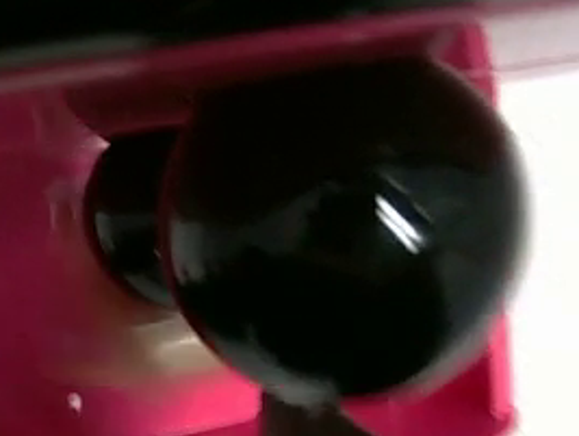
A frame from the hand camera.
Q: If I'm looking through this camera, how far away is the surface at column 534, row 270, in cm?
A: 26.2 cm.
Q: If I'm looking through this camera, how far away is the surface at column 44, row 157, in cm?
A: 20.3 cm.
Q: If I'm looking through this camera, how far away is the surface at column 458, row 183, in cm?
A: 6.7 cm.
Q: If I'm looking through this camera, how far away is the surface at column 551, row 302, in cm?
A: 26.5 cm.
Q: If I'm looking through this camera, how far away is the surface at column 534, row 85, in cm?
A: 26.0 cm.
